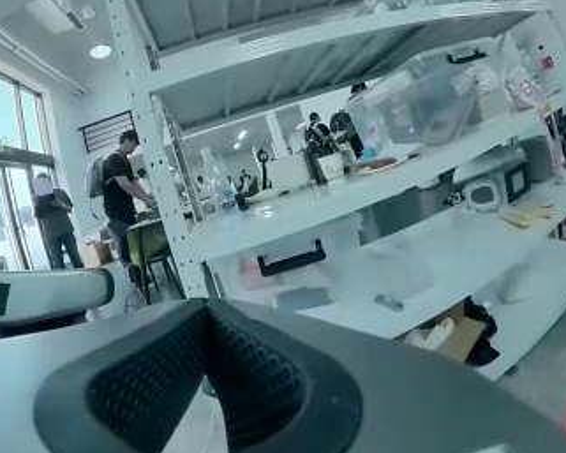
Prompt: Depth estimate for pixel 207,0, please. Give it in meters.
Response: About 0.807 m.

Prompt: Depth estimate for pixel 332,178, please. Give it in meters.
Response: About 0.869 m.

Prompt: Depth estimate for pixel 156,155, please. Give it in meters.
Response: About 0.546 m.

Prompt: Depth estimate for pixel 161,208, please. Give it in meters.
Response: About 0.563 m.

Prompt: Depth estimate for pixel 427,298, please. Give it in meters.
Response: About 0.817 m.

